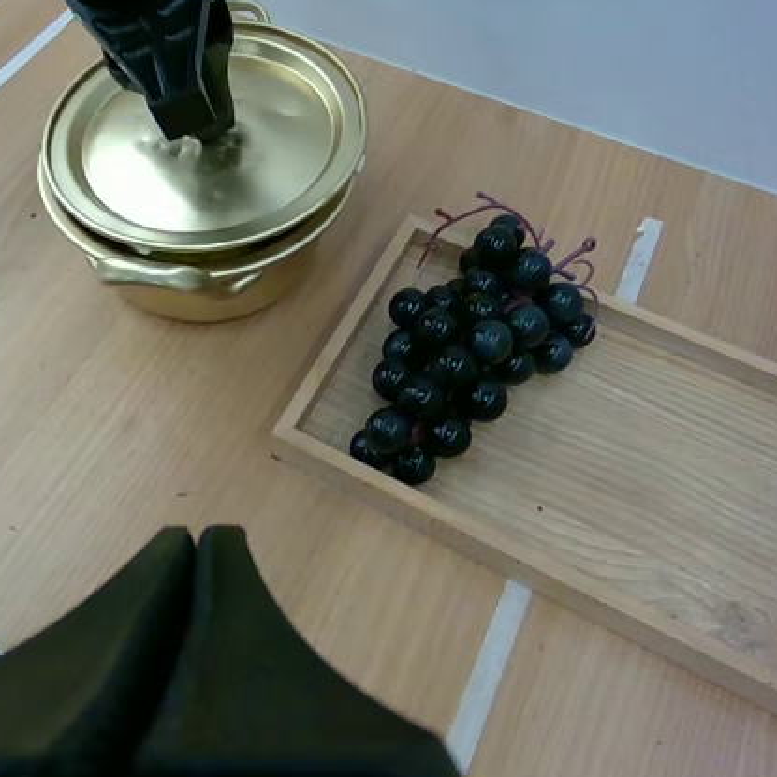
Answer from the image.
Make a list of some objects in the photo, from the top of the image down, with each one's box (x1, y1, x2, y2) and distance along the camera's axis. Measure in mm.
gold metal pot: [39, 172, 352, 322], 354 mm
black grape bunch: [350, 193, 597, 485], 352 mm

